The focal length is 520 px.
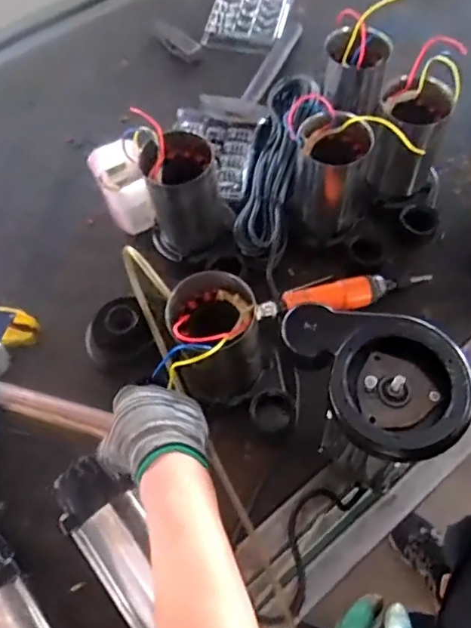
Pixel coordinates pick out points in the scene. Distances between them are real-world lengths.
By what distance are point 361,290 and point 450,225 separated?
184mm

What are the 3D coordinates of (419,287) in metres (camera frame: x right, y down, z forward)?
(0.251, -0.036, 0.707)

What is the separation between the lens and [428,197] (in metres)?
0.755

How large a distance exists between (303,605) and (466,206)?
0.589m

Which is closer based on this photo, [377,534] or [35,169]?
[377,534]

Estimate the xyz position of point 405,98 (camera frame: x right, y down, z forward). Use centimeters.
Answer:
(22.3, -28.1, 68.1)

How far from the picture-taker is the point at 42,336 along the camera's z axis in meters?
0.724

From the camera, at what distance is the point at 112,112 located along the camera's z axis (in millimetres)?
898

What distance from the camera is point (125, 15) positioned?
3.114 ft

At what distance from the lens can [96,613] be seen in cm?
56.8

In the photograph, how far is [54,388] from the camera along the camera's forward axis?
688 millimetres

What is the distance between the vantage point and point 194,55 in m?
0.950

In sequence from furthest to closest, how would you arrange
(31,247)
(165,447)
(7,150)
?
(7,150) → (31,247) → (165,447)

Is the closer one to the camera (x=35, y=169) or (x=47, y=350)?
(x=47, y=350)

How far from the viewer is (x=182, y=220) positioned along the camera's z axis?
673mm

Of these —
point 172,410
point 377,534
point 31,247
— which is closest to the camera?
point 172,410

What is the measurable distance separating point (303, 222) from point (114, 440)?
0.427 meters

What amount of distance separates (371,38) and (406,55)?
11.95 inches

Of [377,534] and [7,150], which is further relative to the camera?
[7,150]

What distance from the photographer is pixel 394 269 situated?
714 mm

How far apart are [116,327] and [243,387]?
17.6 cm

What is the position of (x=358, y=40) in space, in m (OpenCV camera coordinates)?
(0.170, -0.378, 0.724)

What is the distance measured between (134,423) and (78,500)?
0.528ft
